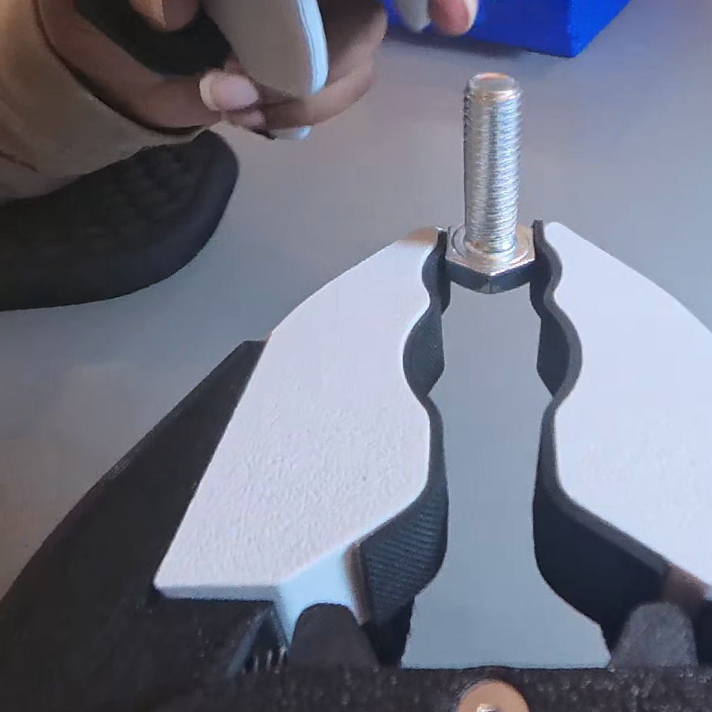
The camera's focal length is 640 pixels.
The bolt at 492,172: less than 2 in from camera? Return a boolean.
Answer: False
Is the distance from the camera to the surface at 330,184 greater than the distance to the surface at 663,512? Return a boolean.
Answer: True
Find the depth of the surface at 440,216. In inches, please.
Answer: 12.1 in.
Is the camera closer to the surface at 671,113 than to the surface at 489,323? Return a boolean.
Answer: False
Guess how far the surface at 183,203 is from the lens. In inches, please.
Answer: 13.2 in.
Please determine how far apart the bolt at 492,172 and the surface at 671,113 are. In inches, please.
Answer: 11.0 in.
